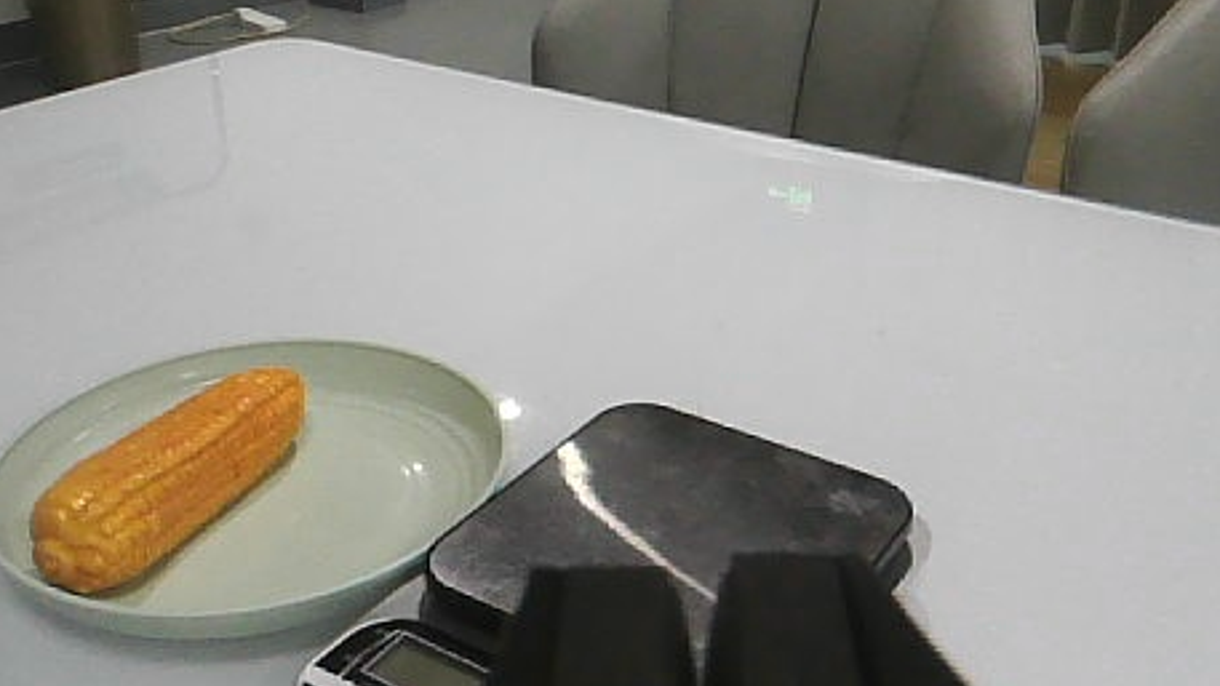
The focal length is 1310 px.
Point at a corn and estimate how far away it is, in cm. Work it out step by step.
Location: (126, 505)
Endpoints: (37, 567), (306, 387)
Size in the image = √((306 − 37)² + (567 − 387)²) = 324 px
Actual size ≈ 12.5 cm
Distance = focal length × actual size ÷ size in the image = 1310 × 12.5 ÷ 324 = 50.5 cm
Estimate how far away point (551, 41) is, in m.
1.243
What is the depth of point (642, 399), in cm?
62.0
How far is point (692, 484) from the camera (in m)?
0.491
